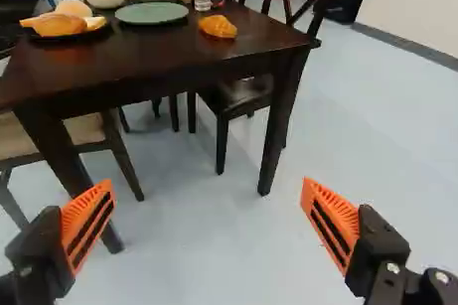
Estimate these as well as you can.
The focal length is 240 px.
depth of the croissant at (218, 26)
(Unit: inches)
26.1
Please tell me the depth of the dark wood table at (164, 69) as seen from the camera. (Unit: inches)
21.1
What distance is the empty green plate at (151, 14) from the camera at? (Unit: inches)
32.9
The croissant at (218, 26) — how wide is it in reality? (Unit: inches)
2.8
The croissant at (218, 26) from the empty green plate at (151, 14), distance? (Unit: inches)
12.3
